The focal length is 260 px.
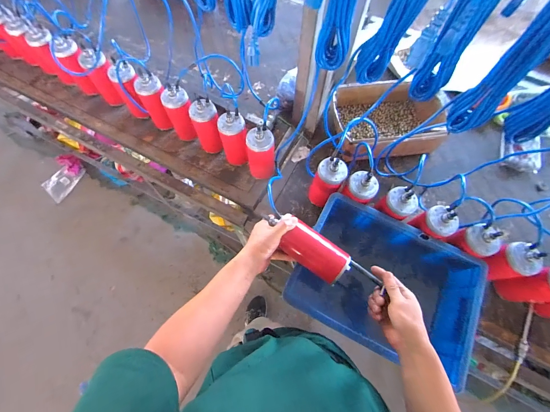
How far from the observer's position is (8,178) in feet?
5.238

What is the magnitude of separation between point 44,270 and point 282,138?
1.609 metres

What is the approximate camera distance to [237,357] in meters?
0.471

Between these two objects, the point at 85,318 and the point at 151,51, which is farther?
the point at 85,318

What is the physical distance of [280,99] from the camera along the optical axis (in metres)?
0.904

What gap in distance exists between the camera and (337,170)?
2.119 ft

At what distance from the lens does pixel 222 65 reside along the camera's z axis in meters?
1.000

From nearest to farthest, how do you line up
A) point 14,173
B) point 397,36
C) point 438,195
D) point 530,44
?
point 530,44 < point 397,36 < point 438,195 < point 14,173

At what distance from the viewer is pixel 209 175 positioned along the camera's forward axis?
2.711 feet

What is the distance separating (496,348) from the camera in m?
0.771

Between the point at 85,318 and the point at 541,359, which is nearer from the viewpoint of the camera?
the point at 541,359

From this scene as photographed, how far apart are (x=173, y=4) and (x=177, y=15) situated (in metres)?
0.034

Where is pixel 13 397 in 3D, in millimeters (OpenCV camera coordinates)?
(-1451, 1061, 1418)

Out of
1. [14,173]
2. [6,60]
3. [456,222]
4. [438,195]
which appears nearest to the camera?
[456,222]

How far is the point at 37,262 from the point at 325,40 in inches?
74.79

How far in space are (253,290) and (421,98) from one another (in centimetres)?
121.5

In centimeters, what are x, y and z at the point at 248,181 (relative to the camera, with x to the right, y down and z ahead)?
(-8.6, -7.9, 83.2)

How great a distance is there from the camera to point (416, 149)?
32.89 inches

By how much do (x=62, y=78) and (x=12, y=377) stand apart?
1.685 meters

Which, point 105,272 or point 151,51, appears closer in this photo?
point 151,51

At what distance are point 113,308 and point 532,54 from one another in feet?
5.954

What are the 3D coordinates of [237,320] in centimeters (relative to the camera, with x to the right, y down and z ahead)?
(-19.9, 60.5, 134.6)

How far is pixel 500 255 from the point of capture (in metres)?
0.575
